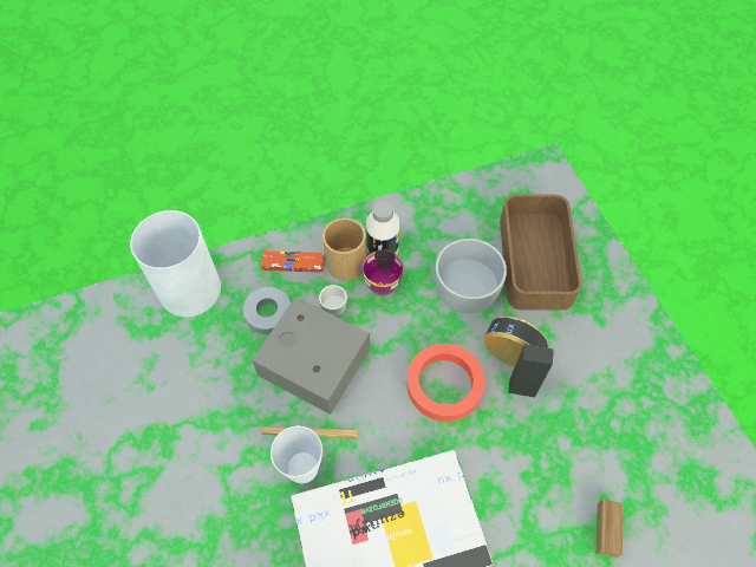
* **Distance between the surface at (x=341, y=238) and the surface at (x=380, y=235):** 7.8cm
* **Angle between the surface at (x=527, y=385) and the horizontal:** 90 deg
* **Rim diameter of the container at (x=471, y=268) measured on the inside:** 9.7cm
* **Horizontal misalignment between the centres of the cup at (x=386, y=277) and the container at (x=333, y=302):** 8.3cm
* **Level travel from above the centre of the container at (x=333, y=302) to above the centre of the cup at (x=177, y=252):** 22.3cm
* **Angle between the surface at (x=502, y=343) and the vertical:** 1 deg
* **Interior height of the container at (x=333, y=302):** 2.4cm
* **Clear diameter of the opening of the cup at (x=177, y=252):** 9.1cm
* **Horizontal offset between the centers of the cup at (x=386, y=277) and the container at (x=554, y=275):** 24.4cm
